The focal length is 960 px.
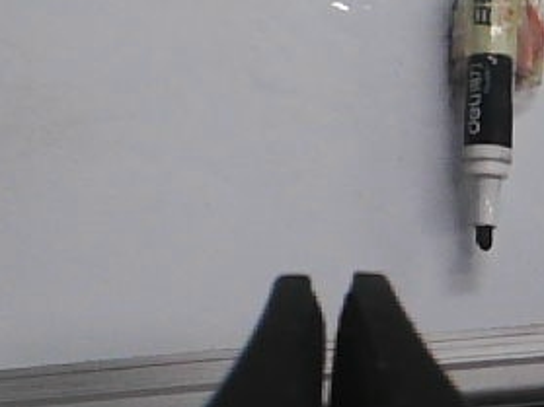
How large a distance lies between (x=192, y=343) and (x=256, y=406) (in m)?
0.21

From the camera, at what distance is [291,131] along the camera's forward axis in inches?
11.89

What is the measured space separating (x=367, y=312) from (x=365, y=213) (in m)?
0.19

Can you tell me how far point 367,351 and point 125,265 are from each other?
0.679 ft

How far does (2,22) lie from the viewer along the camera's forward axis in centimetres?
31.2

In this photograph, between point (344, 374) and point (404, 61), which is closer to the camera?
point (344, 374)

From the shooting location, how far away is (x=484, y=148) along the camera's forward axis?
0.907 feet

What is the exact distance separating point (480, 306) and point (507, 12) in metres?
0.09

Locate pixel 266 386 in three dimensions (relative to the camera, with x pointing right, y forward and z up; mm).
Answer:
(0, 88, -16)

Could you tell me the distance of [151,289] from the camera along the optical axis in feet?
0.96

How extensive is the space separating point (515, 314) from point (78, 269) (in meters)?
0.13

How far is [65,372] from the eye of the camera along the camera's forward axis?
289mm

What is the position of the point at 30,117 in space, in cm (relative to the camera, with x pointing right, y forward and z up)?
(-7.5, 30.5, 2.7)

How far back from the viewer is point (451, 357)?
0.28m

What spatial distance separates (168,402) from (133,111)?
0.09m

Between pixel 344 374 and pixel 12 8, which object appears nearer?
pixel 344 374

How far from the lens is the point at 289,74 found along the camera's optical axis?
0.31 m

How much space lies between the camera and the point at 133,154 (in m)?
0.30

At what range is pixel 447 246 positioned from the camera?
0.29 m

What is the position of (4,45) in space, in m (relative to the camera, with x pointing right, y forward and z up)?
(-0.085, 0.310, 0.051)
